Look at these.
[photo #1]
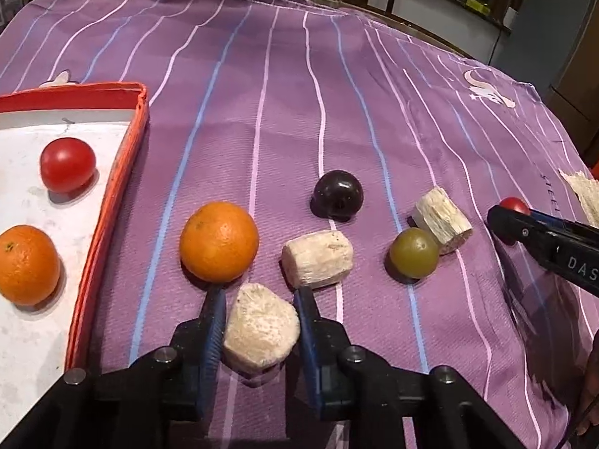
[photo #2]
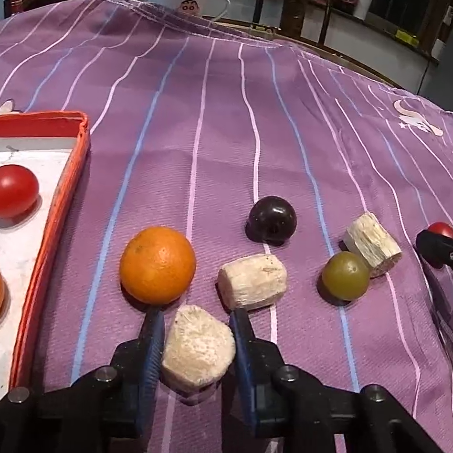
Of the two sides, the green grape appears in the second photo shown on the right.
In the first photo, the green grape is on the right.
